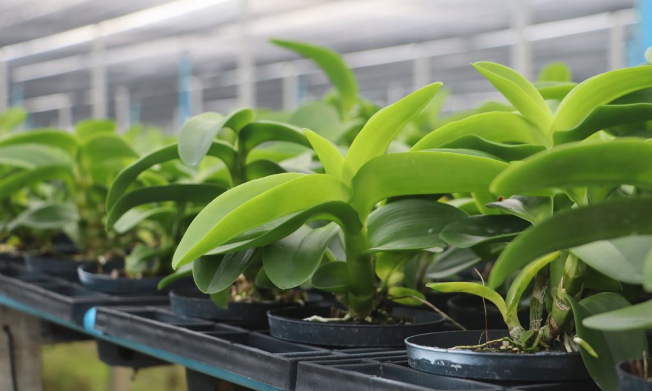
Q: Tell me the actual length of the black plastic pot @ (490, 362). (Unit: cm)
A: 10.2 cm
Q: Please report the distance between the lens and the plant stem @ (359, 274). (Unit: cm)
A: 79.7 cm
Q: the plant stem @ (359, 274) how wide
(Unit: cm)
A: 1.7 cm
